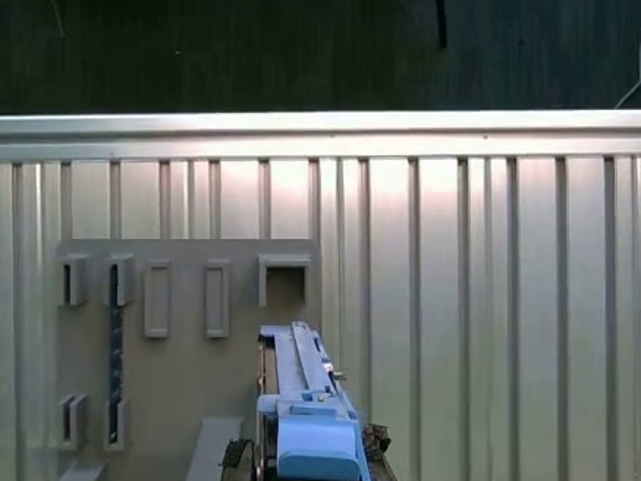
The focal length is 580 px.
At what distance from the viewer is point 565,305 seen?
19.02 inches

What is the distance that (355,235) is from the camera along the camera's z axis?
1.532 ft

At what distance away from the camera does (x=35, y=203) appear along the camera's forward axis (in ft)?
1.448

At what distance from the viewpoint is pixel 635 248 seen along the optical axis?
19.14 inches

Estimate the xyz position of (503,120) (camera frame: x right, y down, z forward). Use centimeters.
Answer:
(14.5, -9.5, 47.1)

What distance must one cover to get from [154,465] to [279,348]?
0.973ft

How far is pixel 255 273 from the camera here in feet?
1.475

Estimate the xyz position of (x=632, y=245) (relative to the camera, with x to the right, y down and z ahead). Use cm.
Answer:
(24.9, 0.4, 48.6)

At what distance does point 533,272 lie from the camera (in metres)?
0.480

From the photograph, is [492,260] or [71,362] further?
[492,260]

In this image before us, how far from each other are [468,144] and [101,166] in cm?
29.2

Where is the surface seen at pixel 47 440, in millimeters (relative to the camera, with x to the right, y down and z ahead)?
(-218, 161, 450)

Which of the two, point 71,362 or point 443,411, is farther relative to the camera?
point 443,411

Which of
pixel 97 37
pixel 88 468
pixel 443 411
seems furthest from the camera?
pixel 97 37

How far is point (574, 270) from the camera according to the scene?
483 millimetres

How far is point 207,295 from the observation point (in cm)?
44.2

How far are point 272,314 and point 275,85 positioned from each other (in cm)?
90.2

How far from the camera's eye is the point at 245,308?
0.450m

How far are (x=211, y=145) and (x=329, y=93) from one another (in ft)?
2.826

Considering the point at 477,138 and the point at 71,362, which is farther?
the point at 477,138

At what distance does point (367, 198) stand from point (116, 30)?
3.294ft

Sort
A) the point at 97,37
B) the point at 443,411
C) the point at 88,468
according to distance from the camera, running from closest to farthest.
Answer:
the point at 88,468, the point at 443,411, the point at 97,37

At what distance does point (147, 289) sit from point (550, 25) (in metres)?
1.205
